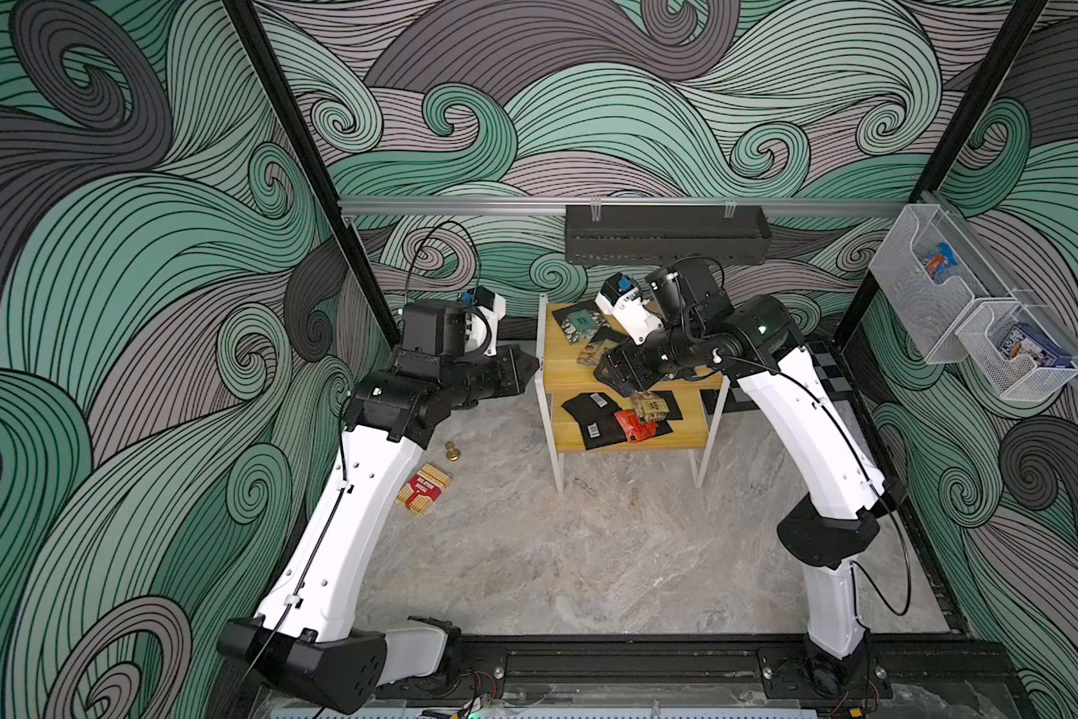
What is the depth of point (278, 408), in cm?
82.3
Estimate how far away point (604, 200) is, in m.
0.966
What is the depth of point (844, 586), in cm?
57.3
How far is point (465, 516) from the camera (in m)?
0.927
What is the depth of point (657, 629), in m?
0.795
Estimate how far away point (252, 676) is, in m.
0.388
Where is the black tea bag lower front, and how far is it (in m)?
(606, 430), 0.860 m
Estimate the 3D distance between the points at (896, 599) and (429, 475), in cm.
90.7
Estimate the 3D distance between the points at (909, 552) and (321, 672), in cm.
96.4
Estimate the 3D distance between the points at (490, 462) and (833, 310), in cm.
93.7
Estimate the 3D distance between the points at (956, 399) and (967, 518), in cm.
22.0
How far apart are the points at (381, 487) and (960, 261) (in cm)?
97.8
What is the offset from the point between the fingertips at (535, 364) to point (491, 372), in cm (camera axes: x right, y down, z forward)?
-4.1, 1.3, -11.0
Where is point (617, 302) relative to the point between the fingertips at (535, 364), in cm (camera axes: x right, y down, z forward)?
12.0, -7.5, -10.6
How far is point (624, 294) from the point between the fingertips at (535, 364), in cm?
18.7
